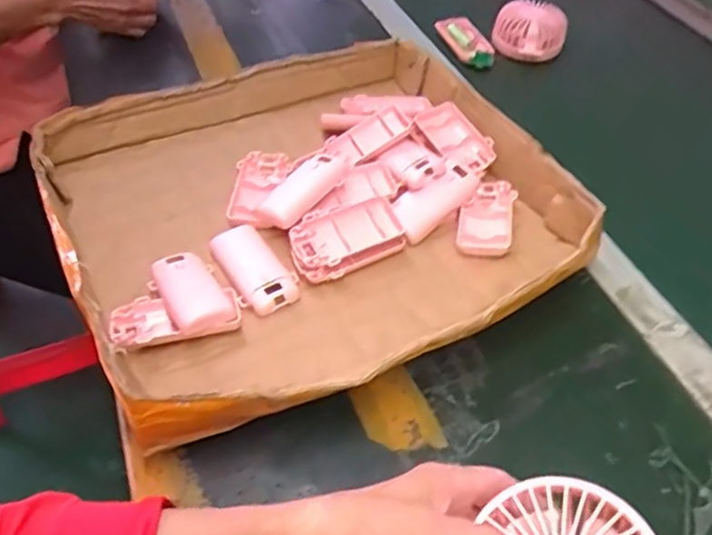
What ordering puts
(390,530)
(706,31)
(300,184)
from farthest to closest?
(706,31), (300,184), (390,530)

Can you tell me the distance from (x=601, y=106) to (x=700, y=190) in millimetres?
207

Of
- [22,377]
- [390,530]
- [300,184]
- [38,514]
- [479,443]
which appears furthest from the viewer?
[22,377]

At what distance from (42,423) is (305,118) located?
844 mm

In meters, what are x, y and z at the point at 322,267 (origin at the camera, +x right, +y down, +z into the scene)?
(-0.028, 0.000, 0.508)

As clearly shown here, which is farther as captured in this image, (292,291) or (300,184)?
(300,184)

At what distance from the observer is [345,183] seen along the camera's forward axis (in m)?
0.560

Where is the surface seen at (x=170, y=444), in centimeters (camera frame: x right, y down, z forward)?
(-12.0, 11.3, 39.6)

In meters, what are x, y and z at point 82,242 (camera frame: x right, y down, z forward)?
(-0.245, -0.023, 0.552)

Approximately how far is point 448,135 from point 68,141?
1.184 feet

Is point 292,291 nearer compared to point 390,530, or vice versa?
point 390,530

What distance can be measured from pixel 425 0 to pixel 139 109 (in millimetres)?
520

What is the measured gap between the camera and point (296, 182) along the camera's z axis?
21.87 inches

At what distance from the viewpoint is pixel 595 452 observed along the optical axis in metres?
0.433

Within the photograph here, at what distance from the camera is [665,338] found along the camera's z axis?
49.0cm

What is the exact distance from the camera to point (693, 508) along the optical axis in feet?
1.341

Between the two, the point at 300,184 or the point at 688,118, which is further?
the point at 688,118

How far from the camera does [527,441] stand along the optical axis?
435 millimetres

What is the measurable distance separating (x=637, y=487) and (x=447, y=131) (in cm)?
36.4

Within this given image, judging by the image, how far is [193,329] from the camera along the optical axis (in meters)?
0.456

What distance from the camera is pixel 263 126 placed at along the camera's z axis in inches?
26.05

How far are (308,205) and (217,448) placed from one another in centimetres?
22.3

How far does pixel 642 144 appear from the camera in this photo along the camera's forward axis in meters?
0.908
